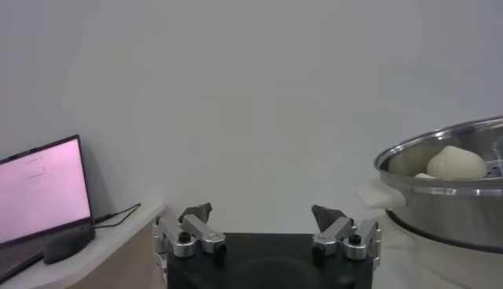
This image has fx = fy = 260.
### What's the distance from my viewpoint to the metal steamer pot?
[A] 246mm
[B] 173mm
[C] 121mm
A

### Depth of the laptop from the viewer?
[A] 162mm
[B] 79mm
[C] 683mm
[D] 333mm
C

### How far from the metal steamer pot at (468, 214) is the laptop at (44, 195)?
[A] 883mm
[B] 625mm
A

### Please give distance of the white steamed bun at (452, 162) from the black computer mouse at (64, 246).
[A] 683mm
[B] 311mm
A

